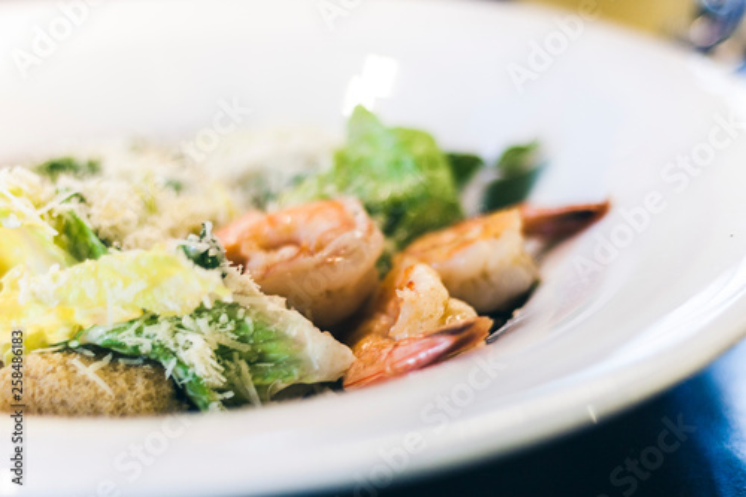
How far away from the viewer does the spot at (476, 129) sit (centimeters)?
43.2 cm.
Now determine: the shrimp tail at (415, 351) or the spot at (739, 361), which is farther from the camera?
The spot at (739, 361).
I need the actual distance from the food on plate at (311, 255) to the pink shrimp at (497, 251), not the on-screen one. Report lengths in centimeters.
6.1 cm.
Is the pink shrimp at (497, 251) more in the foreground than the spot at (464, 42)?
Yep.
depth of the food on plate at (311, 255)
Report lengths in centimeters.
29.2 cm.
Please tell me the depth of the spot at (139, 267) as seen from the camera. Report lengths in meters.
0.258 m.
